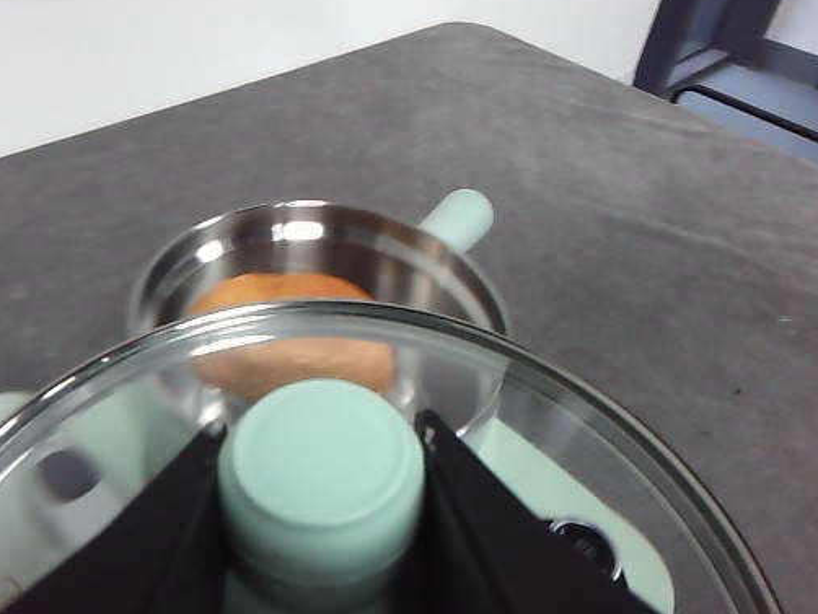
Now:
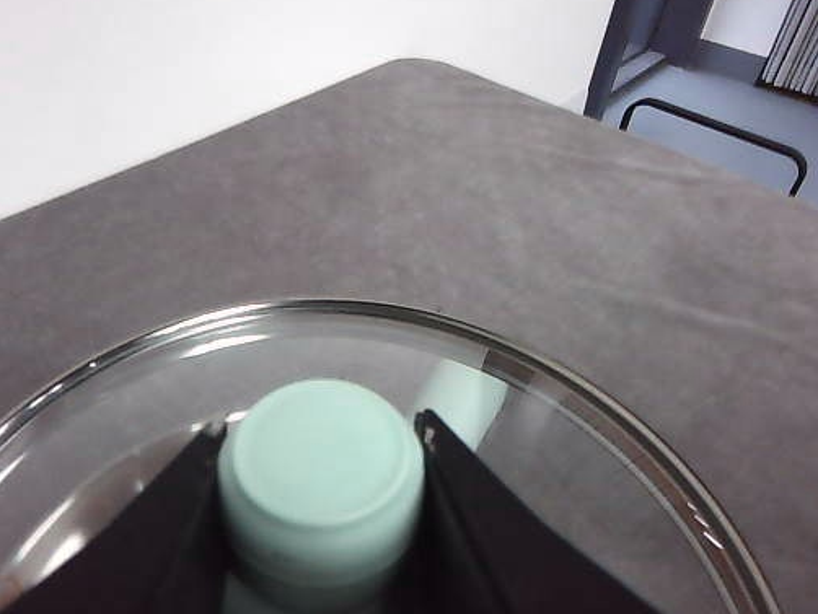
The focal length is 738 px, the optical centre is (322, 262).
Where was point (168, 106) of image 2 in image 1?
[248, 44]
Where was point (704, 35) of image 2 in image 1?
[769, 35]
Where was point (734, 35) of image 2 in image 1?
[799, 36]
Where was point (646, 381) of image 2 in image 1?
[620, 274]
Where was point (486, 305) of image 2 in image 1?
[497, 212]
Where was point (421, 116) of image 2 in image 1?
[462, 69]
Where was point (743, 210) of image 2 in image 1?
[736, 160]
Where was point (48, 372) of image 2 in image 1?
[150, 227]
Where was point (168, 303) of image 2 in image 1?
[241, 191]
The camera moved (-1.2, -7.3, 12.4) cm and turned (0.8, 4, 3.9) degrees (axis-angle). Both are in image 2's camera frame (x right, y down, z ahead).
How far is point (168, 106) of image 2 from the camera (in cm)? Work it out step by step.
In image 1: (248, 44)
Lens distortion: small
With the camera's turn undone = (248, 44) rotated by (-0.8, -4, -3.9) degrees = (181, 60)
Disparity in y = 60 - 106 = -46 px
Pixels from centre = 60 - 262 = -202 px
Depth = (focal length * move down - pixels from centre * move ahead) / disparity = (738 * (-7.3) - (-202) * 12.4) / (-46) = (-5387.4 - (-2504.8)) / (-46) = -2882.6 / (-46) = 62.7 cm
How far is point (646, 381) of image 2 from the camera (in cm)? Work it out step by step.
In image 1: (620, 274)
Lens distortion: small
With the camera's turn undone = (620, 274) rotated by (-0.8, -4, -3.9) degrees = (562, 266)
Disparity in y = 266 - 381 = -115 px
Pixels from centre = 266 - 262 = 4 px
Depth = (focal length * move down - pixels from centre * move ahead) / disparity = (738 * (-7.3) - 4 * 12.4) / (-115) = (-5387.4 - 49.6) / (-115) = -5437 / (-115) = 47.3 cm
